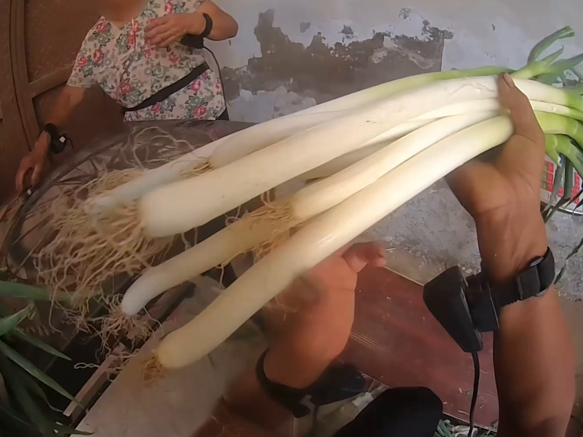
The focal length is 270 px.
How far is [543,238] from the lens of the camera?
0.134m

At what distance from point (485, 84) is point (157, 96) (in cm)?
84.6

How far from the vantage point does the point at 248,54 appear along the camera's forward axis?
1046 millimetres

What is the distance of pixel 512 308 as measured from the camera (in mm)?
139

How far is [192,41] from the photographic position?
0.614 metres

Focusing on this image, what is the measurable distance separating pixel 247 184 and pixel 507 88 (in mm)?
192

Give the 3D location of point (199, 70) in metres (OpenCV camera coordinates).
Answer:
(-0.325, -0.490, 0.777)

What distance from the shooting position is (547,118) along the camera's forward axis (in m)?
0.146

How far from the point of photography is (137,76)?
64.3 centimetres

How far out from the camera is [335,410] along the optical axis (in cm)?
66.6

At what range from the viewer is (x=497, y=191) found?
145mm

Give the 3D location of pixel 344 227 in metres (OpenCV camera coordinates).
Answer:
(0.026, 0.005, 0.132)

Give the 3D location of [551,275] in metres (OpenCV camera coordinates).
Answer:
(0.190, 0.047, 0.127)

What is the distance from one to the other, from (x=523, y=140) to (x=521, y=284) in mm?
102

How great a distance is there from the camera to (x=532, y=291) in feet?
0.421
